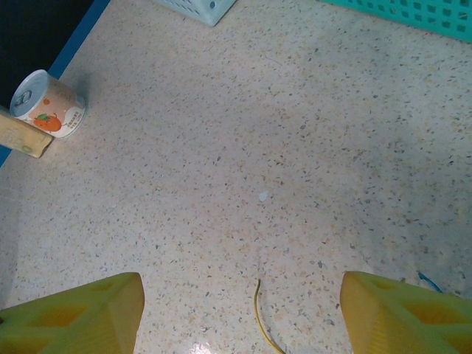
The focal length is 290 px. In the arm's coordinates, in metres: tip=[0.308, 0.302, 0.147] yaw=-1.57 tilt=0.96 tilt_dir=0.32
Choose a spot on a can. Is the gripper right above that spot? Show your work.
Can: at (48, 103)
Spot straight below the gripper: (319, 300)
Gap right in the image ≈ -0.306 m
Gap up in the image ≈ 0.240 m
Image right, in the arm's axes = (cos(yaw), sin(yaw)) = (cos(-1.57), sin(-1.57)) = (0.001, -1.000)
Image up, in the arm's axes = (-sin(yaw), cos(yaw)) = (1.000, 0.001)
Move = gap right × image right + gap up × image up = -0.306 × (0.001, -1.000) + 0.240 × (1.000, 0.001) = (0.240, 0.306) m
New position = tip + move = (0.308, 0.302) + (0.240, 0.306) = (0.548, 0.608) m
Length of the move = √(0.240² + 0.306²) = 0.389 m
Lined up (within 0.02 m)? 0.389 ≥ 0.02, so no
